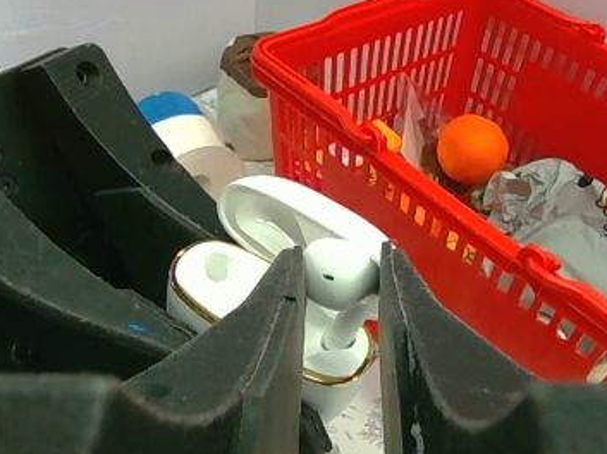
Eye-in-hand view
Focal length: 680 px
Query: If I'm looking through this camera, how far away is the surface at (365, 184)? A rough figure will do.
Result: around 52 cm
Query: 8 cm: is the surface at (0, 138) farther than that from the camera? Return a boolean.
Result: true
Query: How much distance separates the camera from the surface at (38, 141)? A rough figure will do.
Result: around 19 cm
